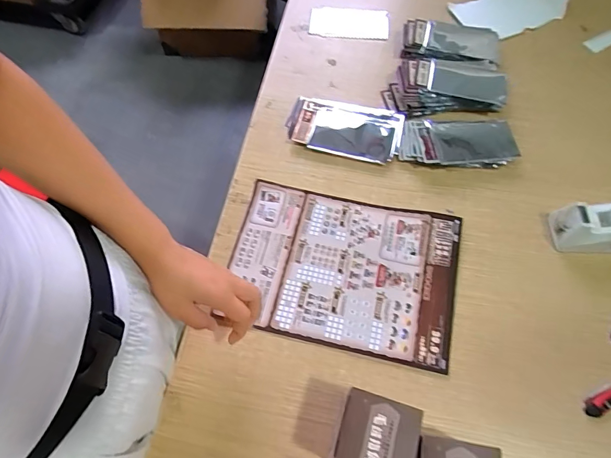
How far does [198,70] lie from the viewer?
1.899 meters

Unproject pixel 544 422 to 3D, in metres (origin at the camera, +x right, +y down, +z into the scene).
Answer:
(0.268, 0.217, 0.450)

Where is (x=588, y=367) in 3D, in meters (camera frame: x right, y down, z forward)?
(0.334, 0.163, 0.473)

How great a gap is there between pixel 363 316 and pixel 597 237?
31.6cm

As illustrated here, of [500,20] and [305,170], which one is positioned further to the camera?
[500,20]

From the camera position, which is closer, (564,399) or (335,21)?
(564,399)

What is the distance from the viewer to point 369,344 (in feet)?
1.602

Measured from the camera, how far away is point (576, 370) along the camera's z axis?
18.62 inches

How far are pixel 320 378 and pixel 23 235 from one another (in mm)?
338

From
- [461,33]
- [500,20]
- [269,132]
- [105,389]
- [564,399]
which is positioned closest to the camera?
[105,389]

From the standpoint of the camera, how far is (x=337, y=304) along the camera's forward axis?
0.511m

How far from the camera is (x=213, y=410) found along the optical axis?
45.9 centimetres

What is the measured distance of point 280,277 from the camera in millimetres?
530

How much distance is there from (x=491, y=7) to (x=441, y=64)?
24.6 centimetres

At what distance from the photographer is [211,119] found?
5.600 feet

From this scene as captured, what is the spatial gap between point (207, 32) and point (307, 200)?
1.396 meters

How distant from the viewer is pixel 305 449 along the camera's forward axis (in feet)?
1.437

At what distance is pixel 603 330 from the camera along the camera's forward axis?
49.4 centimetres

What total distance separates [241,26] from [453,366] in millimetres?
1559

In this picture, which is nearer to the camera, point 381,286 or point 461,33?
point 381,286

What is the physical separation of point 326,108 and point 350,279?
0.286 metres

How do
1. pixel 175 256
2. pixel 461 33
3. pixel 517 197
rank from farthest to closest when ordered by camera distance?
pixel 461 33 > pixel 517 197 > pixel 175 256

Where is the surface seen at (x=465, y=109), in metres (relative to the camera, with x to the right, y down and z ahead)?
(0.256, -0.191, 0.642)
